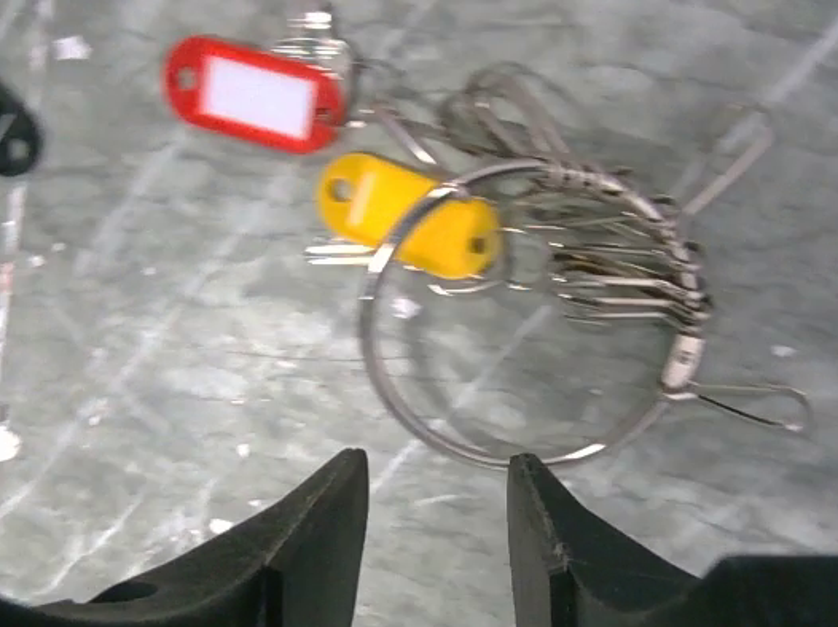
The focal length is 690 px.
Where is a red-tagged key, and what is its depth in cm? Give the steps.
Location: (247, 94)
Edges: (164, 72), (340, 118)
Apparent size = sqrt((340 - 164)^2 + (118 - 72)^2) = 182 px
Physical size: about 4.8 cm
Depth = focal length * physical size / apparent size = 690 * 4.8 / 182 = 18.2 cm
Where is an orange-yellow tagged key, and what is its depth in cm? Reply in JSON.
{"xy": [370, 190], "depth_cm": 17.5}
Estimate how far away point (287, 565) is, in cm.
8.5
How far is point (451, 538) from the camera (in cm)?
20.6
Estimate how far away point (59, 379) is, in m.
0.21
